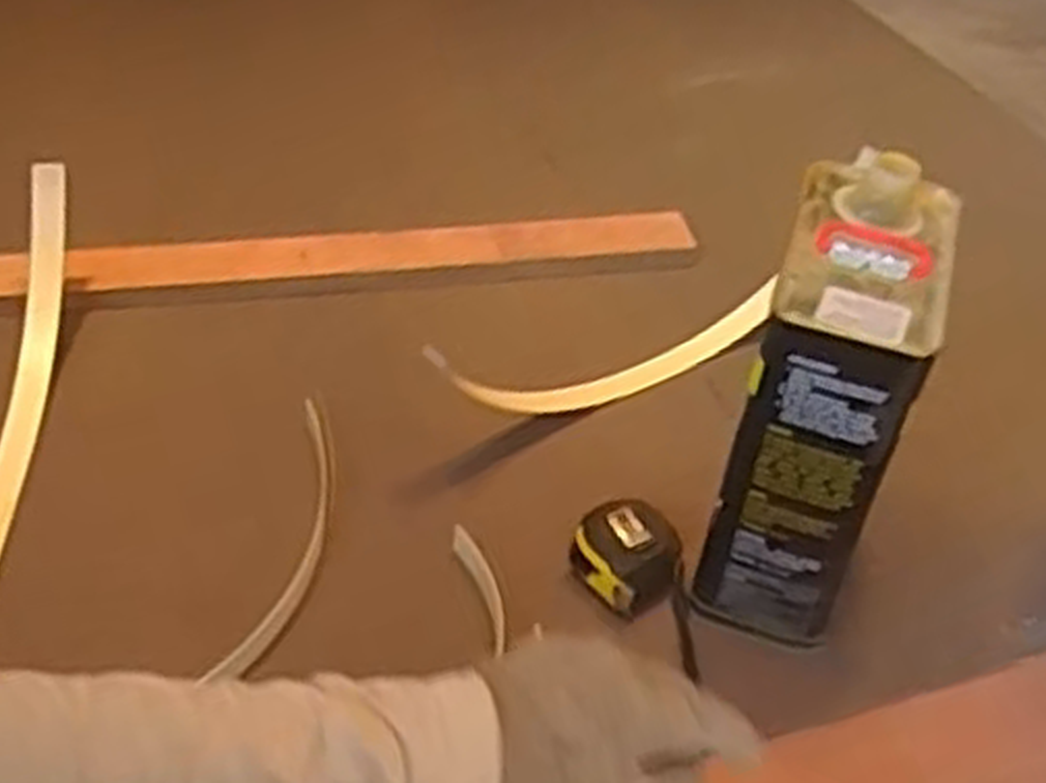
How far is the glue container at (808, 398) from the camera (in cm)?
78.1
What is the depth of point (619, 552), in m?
0.802
